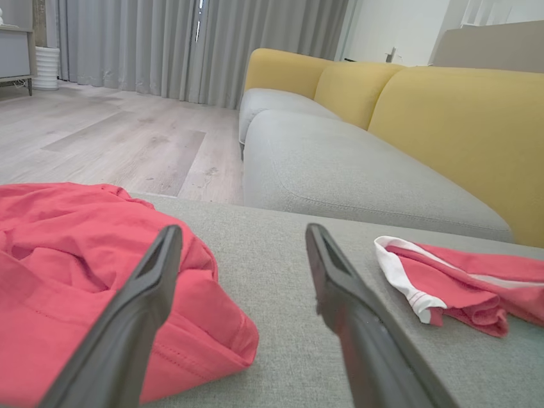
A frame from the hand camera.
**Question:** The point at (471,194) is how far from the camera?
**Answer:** roughly 92.2 cm

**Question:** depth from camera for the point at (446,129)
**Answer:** roughly 109.3 cm

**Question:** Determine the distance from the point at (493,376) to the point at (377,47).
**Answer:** roughly 266.8 cm

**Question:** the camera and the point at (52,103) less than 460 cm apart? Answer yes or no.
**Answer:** yes

